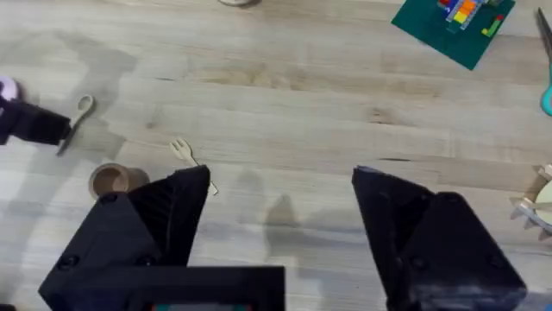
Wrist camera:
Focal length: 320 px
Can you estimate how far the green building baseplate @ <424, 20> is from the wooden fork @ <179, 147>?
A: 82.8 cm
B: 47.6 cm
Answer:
B: 47.6 cm
